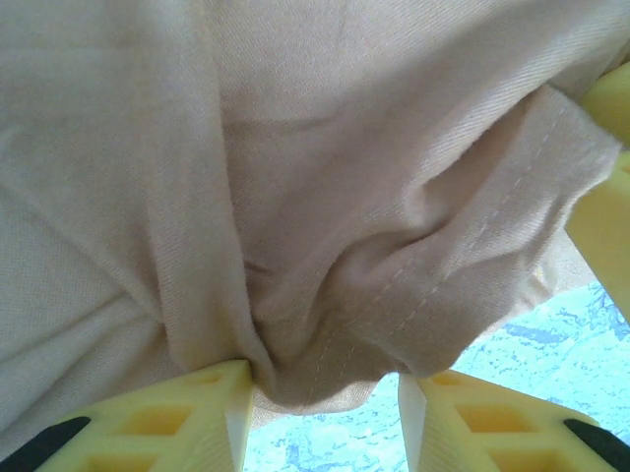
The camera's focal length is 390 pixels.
Is the t-shirt near (325, 197) inside 2 centimeters of the manipulator's finger tips? Yes or no?
No

